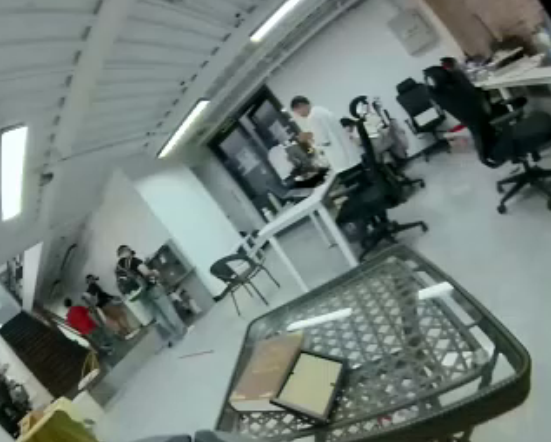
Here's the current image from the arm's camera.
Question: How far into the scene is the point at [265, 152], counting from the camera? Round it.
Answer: Depth: 556 centimeters.

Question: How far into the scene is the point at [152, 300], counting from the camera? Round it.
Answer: Depth: 322 centimeters.

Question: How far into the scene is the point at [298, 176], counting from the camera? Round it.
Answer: Depth: 331 centimeters.

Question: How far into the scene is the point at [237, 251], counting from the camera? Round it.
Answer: Depth: 428 centimeters.

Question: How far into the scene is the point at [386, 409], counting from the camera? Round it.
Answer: Depth: 36 centimeters.

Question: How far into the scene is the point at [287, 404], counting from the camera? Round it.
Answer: Depth: 40 centimeters.

